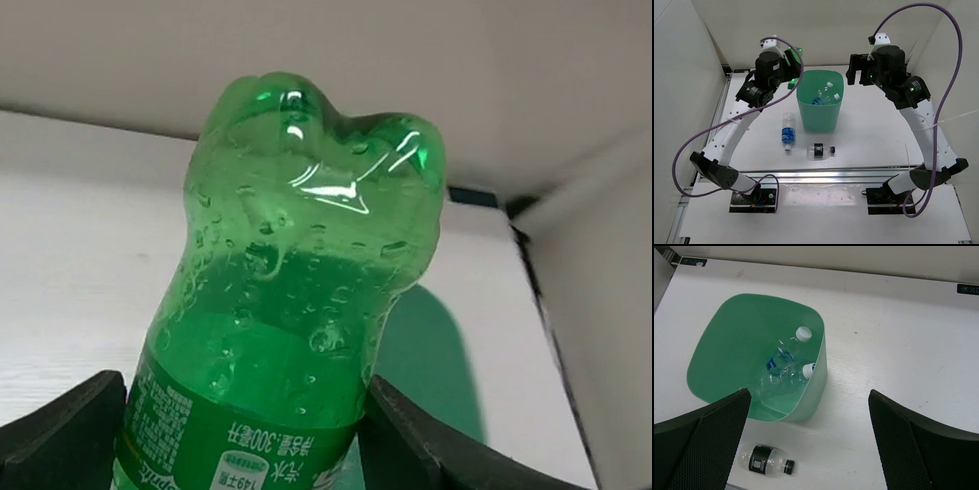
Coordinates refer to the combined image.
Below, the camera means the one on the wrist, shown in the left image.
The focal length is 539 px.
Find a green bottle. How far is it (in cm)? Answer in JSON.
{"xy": [281, 319], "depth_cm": 11.4}
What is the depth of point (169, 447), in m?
0.116
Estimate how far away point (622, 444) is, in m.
0.762
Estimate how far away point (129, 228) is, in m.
0.586
